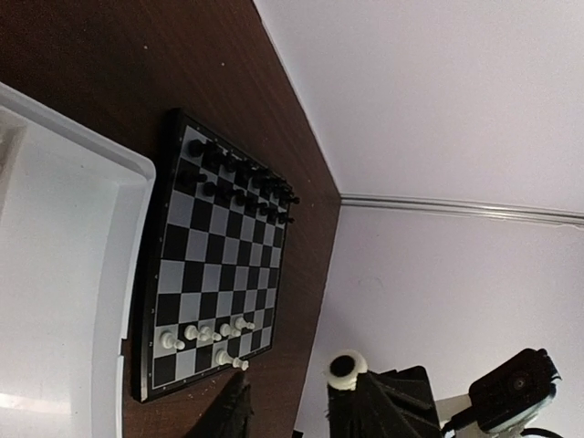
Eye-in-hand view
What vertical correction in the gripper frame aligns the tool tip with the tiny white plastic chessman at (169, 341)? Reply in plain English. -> It's 4.7 inches down.
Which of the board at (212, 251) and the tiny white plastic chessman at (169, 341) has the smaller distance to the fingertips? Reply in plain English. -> The tiny white plastic chessman — that one's closer.
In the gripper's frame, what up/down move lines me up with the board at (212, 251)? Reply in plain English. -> Move the gripper 2.8 inches down.
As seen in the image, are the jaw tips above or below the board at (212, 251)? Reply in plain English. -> The jaw tips appear below the board at (212, 251) in the image.
